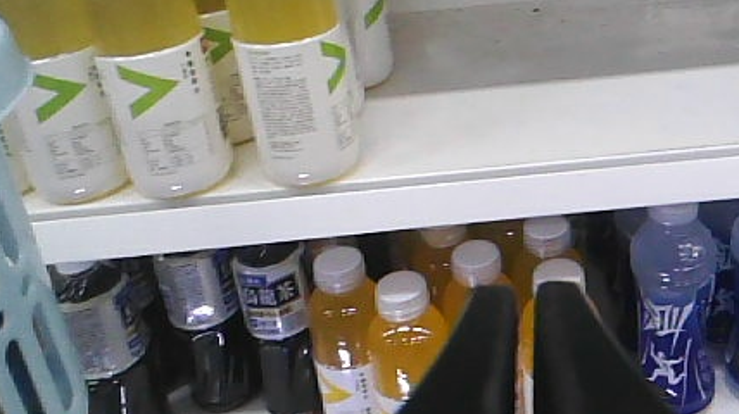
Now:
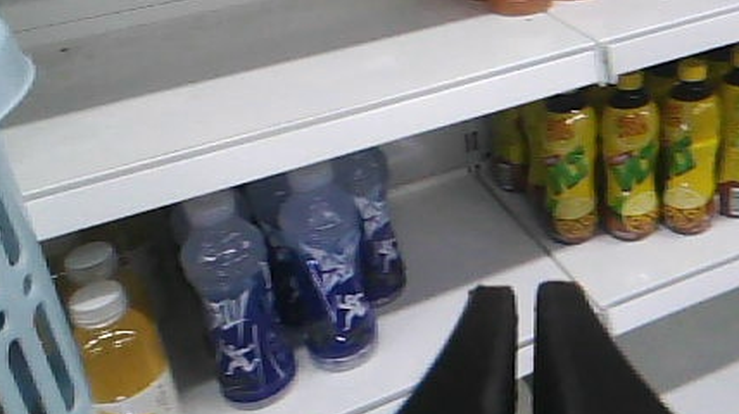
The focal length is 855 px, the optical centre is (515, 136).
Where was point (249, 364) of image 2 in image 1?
[674, 377]
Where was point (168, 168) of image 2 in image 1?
[670, 165]
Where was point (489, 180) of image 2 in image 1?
out of view
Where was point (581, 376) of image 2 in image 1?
on the gripper
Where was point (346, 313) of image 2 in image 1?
out of view
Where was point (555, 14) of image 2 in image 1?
out of view
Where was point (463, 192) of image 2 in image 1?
out of view
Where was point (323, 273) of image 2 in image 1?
out of view
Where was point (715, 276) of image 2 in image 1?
out of view
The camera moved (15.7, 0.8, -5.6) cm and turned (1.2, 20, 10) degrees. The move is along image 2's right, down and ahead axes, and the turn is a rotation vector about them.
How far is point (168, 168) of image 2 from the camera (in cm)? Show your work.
In image 1: (670, 165)
Lens distortion: small
Corrected for the turn = (670, 165) rotated by (-1.2, -20, -10) degrees = (374, 182)
Disparity in x = 374 - 168 = 206 px
Pixels from centre = 374 - 515 = -141 px
Depth = (focal length * move right - pixels from centre * move ahead) / disparity = (855 * 15.7 - (-141) * (-5.6)) / 206 = (13423.5 - 789.6) / 206 = 12633.9 / 206 = 61.3 cm
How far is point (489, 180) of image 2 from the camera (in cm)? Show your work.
In image 1: out of view, so can't triangulate
Depth by eye: about 112.1 cm
